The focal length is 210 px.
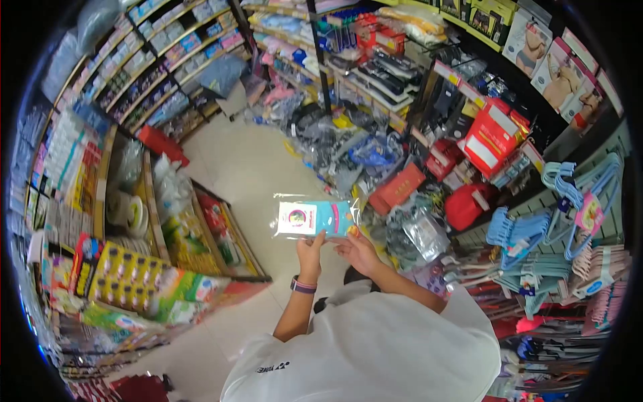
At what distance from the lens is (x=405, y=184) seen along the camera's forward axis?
41.07 inches

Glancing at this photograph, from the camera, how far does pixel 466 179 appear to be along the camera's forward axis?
2.261ft

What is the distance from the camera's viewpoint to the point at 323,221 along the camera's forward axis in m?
0.501

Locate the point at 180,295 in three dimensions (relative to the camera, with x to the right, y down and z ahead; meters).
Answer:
(-0.523, 0.339, 0.569)

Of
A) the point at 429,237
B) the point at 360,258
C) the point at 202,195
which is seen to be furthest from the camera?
the point at 202,195

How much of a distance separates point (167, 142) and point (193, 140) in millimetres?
361

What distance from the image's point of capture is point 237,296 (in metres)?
1.144

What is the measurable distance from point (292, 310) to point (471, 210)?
82.3cm

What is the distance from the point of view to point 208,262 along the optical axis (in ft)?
2.931

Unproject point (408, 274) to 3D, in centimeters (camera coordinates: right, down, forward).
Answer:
(57.6, 47.3, 123.9)

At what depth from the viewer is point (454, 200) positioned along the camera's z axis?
771mm

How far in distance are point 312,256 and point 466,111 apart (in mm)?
667

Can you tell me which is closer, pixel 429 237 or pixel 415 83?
pixel 415 83

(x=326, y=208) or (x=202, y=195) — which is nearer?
(x=326, y=208)

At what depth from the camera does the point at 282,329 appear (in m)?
0.412

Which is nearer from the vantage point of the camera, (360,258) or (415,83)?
(360,258)

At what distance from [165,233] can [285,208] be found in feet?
2.413

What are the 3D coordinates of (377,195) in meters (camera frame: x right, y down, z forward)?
(0.317, -0.048, 1.161)

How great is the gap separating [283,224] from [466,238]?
0.998 m

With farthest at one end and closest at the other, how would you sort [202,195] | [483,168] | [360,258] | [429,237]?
1. [202,195]
2. [429,237]
3. [483,168]
4. [360,258]

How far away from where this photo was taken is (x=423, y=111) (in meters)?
0.802

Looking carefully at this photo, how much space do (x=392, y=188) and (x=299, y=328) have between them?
883 mm

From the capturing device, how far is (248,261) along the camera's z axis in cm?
139.6
